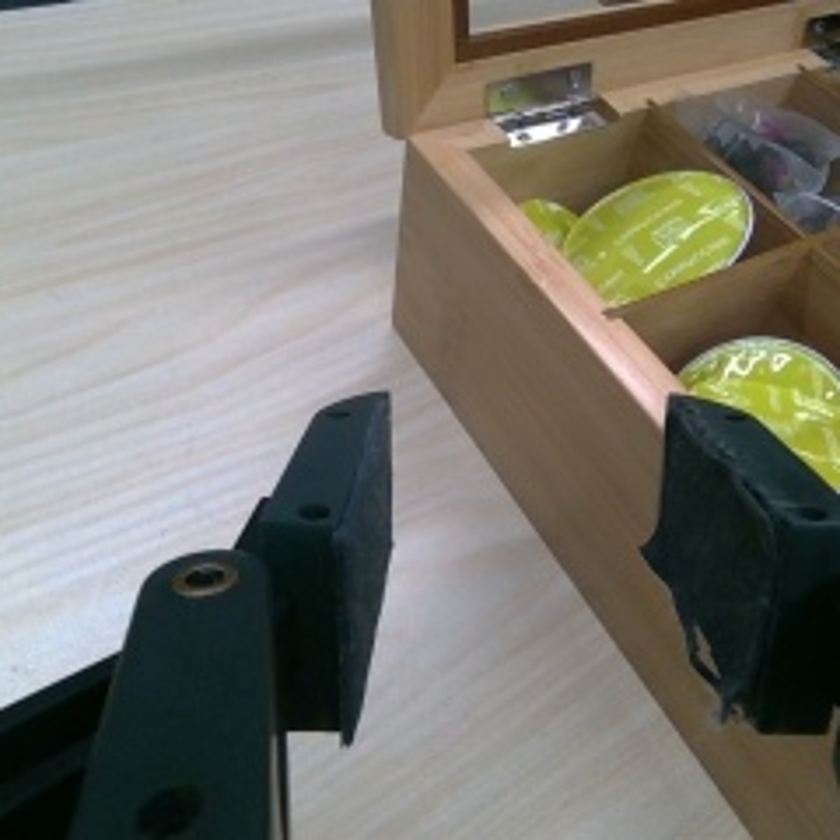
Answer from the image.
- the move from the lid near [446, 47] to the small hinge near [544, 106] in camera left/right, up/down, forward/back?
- 2.8 centimeters to the right / 0.6 centimeters down / 2.4 centimeters forward
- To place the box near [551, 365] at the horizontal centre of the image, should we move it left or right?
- Left
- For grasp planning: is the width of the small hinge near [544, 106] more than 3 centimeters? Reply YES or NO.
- NO
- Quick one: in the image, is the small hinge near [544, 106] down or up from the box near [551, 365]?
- Up
